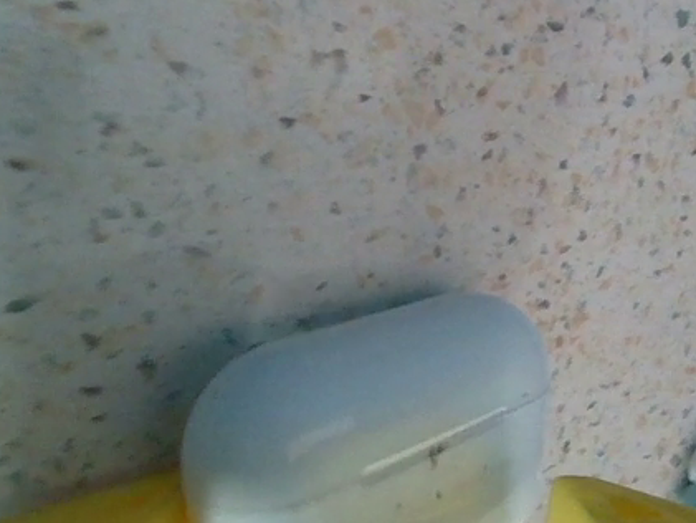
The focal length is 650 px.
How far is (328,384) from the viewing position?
0.260 ft

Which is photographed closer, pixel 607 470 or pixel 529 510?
pixel 529 510

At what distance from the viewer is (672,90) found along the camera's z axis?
13.3 cm

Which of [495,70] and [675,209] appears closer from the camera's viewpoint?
[495,70]

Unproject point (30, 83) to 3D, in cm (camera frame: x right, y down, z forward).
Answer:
(-3.6, -2.0, 7.5)

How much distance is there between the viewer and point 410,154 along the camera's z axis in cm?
10.3

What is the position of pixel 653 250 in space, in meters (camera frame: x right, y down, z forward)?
(0.067, -0.002, 0.139)

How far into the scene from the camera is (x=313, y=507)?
0.078 metres

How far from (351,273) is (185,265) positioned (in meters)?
0.026

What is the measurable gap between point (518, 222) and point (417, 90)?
3.2 centimetres

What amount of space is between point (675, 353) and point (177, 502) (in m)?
0.122

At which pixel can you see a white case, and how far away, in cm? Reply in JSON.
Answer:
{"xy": [369, 470], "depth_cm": 8.2}

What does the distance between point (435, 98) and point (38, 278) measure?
2.50 inches

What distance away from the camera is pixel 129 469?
0.088 metres

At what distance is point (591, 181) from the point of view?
0.409 feet

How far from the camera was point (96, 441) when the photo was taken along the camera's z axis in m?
0.085

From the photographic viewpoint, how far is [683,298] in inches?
5.82

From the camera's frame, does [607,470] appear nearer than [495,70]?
No
